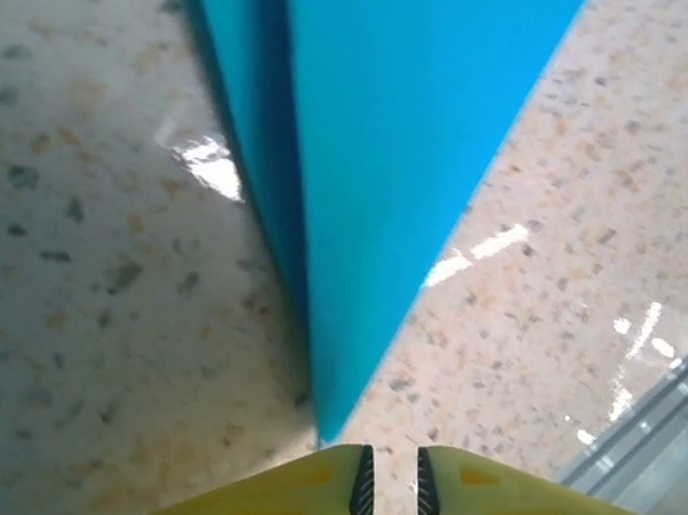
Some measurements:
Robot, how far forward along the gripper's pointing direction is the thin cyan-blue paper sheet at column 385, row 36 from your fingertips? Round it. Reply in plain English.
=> The fingertips would come level with the thin cyan-blue paper sheet at column 385, row 36 after a forward move of 0.01 metres.
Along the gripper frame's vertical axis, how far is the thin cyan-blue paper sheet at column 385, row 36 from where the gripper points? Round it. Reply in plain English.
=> The TCP, moving up or down in the gripper frame to center on the thin cyan-blue paper sheet at column 385, row 36, needs to go 0.06 metres up.
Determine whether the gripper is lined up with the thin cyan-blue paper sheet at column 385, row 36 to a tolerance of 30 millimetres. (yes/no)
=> no
